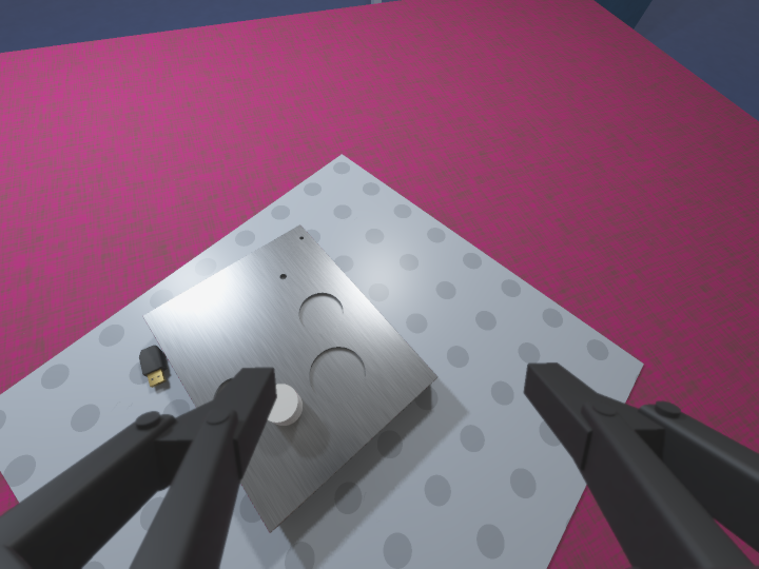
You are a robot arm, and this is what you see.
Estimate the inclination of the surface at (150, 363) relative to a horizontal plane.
0°
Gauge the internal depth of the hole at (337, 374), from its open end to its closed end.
0.4 cm
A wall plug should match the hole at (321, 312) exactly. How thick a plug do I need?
4.1 cm
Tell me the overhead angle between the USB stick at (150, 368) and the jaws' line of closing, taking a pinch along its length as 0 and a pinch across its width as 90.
63°
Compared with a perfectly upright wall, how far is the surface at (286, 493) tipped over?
90°
